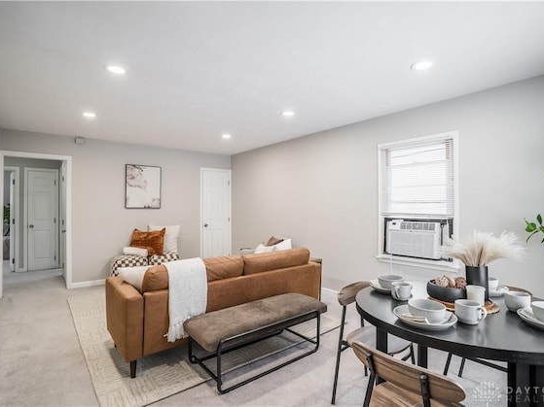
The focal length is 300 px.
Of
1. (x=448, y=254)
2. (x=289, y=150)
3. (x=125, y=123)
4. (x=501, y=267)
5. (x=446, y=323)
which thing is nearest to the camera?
(x=446, y=323)

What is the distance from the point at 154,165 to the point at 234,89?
3.31 m

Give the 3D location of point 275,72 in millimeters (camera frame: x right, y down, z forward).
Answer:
(33, -1158, 2602)

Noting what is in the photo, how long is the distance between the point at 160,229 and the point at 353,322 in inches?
148

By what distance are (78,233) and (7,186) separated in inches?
175

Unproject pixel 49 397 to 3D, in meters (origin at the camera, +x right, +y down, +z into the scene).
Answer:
(-1.55, 1.35, 2.04)

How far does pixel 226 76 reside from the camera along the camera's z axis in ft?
8.76

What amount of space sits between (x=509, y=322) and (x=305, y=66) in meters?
2.21

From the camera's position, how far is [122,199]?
5.30 meters

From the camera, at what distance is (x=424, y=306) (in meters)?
1.50

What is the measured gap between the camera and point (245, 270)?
2.86m

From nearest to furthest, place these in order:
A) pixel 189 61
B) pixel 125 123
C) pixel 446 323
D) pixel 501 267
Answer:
1. pixel 446 323
2. pixel 189 61
3. pixel 501 267
4. pixel 125 123

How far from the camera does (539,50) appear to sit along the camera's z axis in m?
2.25

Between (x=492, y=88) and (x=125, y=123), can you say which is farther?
(x=125, y=123)

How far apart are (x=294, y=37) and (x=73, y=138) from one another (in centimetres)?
443

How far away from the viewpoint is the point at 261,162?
587cm

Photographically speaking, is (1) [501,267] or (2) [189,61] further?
(1) [501,267]

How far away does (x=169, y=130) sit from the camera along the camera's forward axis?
453 centimetres

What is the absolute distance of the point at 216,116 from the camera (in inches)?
150

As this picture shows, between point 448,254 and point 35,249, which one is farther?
point 35,249

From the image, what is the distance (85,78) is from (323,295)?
393 cm

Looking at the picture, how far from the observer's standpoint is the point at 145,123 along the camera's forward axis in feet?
13.6

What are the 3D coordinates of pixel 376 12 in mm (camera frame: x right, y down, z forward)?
(628, -1159, 1792)
